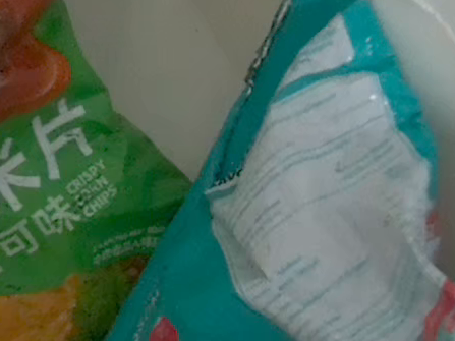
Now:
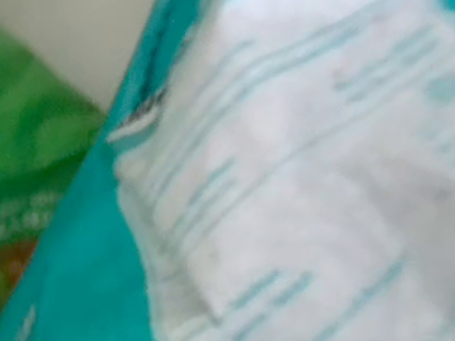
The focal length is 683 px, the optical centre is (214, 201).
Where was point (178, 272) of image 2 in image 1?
[247, 259]
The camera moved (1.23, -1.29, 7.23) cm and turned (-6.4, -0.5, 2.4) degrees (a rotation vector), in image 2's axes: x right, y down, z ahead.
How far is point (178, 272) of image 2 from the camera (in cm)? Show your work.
Match in image 1: (247, 259)
Lens distortion: small
Without the rotation = (247, 259) rotated by (6.4, 0.5, -2.4) degrees = (254, 181)
Shift in y = 181 - 272 = -91 px
Pixels from centre = 181 - 201 = -20 px
Depth = (focal length * move down - pixels from centre * move ahead) / shift = (683 * (-1.29) - (-20) * 7.23) / (-91) = (-881.07 - (-144.6)) / (-91) = -736.47 / (-91) = 8.1 cm
